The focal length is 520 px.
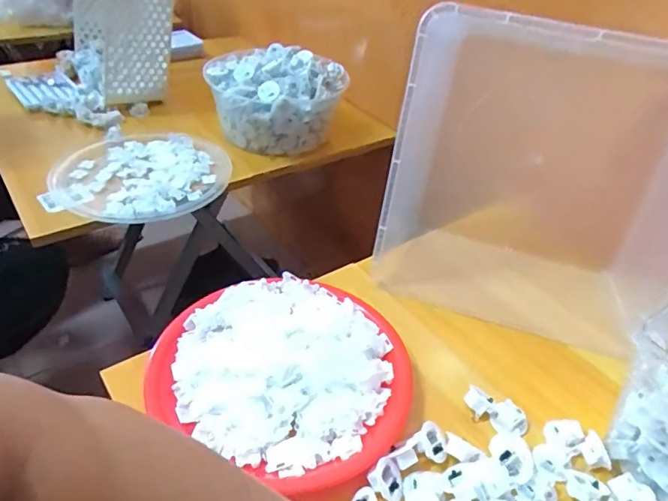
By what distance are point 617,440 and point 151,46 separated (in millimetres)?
811

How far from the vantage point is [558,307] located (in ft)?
2.008

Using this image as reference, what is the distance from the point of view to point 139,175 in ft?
2.370

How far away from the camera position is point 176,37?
113.3 cm

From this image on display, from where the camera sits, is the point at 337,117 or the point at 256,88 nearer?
the point at 256,88

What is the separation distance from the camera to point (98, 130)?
0.809 m

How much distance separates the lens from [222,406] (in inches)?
17.25

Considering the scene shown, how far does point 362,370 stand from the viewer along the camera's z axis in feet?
1.538

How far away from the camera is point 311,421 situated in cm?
43.8

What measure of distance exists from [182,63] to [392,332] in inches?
32.69

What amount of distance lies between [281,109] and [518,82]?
339 millimetres

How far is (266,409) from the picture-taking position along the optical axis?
438 millimetres

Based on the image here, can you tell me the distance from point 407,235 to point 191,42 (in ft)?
2.492

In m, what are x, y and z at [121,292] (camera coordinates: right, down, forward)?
(-0.529, 0.105, 1.296)

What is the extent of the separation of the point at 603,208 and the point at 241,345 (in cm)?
45.5

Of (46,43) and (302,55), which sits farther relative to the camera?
(46,43)

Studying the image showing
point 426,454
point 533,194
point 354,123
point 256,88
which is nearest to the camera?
point 426,454

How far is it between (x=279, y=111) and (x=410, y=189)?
10.99 inches

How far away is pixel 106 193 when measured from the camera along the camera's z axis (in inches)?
26.72

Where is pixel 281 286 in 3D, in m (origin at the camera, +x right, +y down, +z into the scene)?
(-0.055, 0.037, 0.546)

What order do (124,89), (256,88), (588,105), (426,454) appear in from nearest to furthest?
(426,454) → (588,105) → (256,88) → (124,89)

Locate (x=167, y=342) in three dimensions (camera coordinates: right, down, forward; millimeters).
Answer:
(-161, 88, 501)

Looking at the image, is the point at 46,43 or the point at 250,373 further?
the point at 46,43
